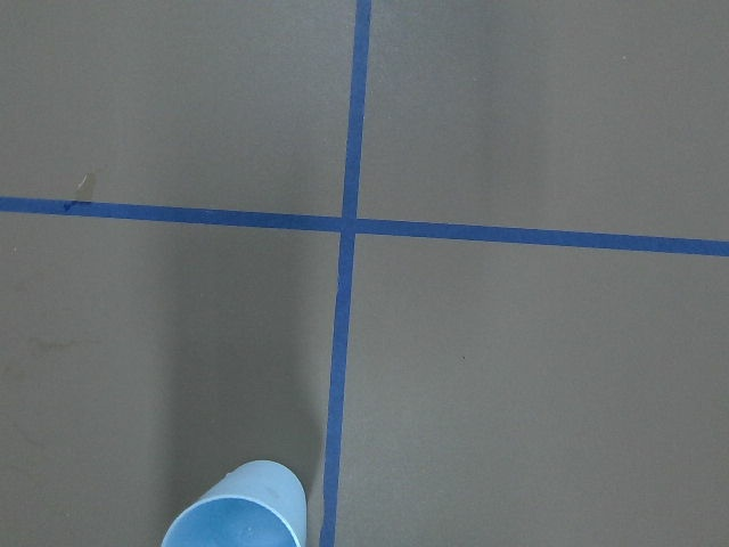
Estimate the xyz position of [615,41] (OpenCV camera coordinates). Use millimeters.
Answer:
(172, -158, 359)

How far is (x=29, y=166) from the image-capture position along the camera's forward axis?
1.181ft

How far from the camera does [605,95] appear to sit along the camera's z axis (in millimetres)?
359

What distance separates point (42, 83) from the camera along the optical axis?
36.0cm

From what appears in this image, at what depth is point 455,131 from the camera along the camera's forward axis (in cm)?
36.0

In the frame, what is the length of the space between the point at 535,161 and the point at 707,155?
0.388ft

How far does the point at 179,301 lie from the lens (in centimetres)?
36.0

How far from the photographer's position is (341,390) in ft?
1.180

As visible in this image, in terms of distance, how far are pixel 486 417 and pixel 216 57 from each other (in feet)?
1.011

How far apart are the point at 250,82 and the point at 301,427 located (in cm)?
23.9

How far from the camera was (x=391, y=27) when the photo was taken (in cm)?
36.0

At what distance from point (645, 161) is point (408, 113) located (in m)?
0.166

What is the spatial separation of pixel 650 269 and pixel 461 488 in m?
0.198

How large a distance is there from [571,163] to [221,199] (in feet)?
0.789

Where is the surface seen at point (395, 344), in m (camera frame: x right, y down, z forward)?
(0.021, 0.050, 0.360)

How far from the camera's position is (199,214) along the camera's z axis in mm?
360

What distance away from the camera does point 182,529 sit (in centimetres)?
29.2

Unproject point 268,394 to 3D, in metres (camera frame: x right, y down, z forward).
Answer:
(-0.066, 0.084, 0.360)
